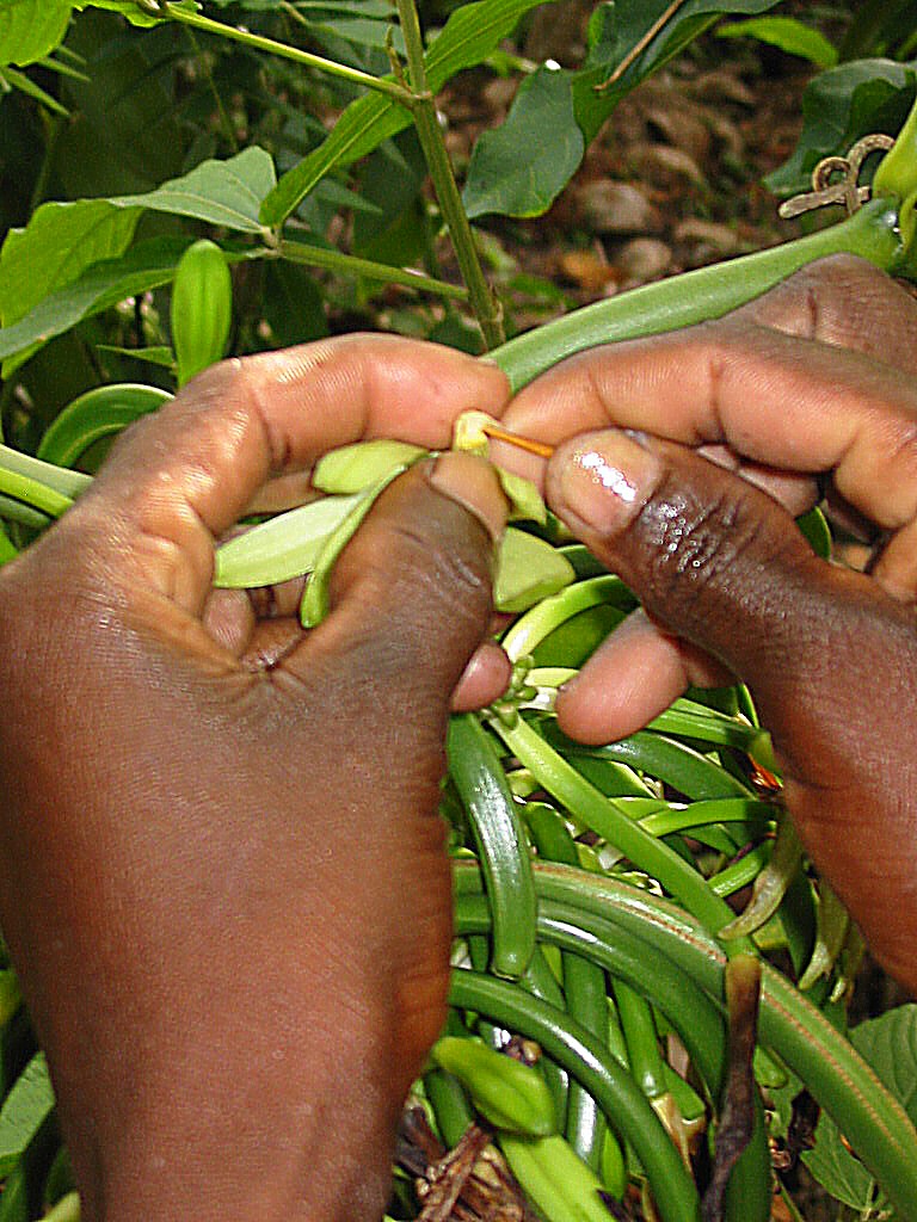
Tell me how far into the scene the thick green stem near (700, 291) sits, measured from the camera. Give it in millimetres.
507
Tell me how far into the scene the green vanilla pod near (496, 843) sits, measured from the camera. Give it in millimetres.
478
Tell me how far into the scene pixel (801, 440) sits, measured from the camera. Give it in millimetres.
469
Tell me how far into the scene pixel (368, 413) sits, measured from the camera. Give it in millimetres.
471
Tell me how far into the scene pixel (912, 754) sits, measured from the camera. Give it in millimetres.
431
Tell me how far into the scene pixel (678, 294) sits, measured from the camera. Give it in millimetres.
505
